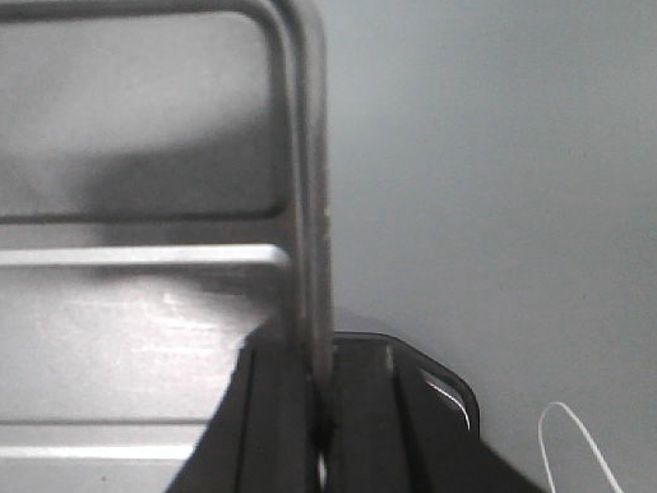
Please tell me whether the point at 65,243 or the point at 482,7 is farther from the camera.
the point at 482,7
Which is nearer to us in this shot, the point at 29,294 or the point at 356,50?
the point at 29,294
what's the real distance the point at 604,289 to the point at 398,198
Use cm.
36.4 cm
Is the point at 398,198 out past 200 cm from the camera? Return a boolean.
false
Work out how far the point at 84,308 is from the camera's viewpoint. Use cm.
13.5 cm
